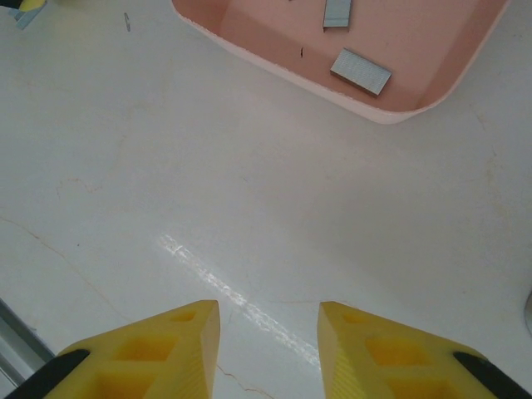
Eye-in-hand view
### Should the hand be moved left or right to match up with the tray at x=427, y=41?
right

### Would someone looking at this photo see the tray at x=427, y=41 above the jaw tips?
yes

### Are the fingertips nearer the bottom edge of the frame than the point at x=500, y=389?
no

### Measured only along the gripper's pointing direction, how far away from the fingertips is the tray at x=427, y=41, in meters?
0.103 m

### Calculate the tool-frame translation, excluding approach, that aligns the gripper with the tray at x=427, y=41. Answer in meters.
right by 0.075 m; up by 0.070 m

